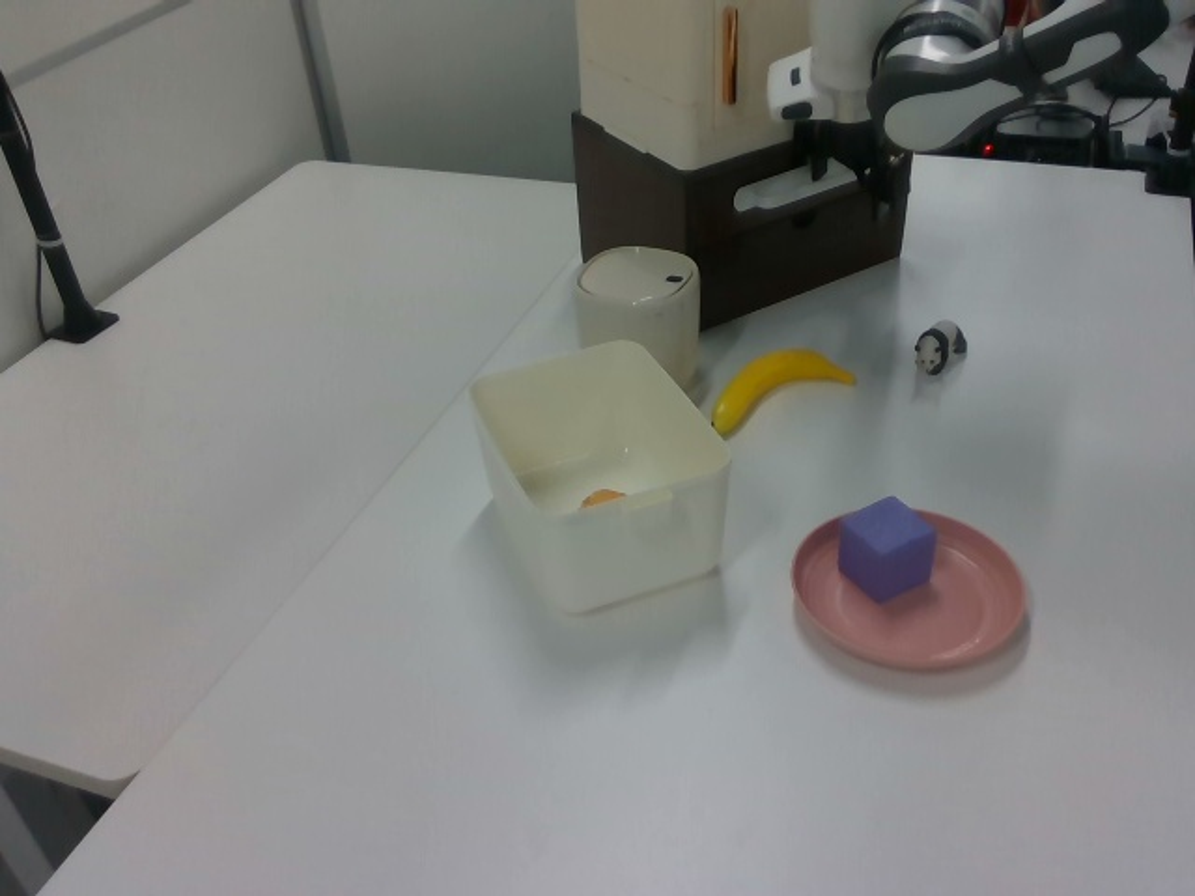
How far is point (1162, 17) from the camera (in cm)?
90.1
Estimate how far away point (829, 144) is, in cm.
122.8
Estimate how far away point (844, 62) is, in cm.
110.4
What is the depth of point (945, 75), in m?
0.991
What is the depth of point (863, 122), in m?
1.188
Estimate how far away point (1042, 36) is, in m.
0.937
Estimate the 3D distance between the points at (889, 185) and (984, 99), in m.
0.254
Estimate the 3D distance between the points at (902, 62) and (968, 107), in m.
0.072
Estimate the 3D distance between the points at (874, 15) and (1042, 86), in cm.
17.3
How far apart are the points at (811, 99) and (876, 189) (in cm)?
16.1
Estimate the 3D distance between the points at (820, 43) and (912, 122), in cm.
14.1
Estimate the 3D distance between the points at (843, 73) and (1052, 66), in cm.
22.4
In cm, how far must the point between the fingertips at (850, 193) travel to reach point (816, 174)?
4.6
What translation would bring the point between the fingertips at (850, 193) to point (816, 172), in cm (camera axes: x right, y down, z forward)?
-3.9, -2.5, 0.5
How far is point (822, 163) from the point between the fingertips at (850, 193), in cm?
4.8
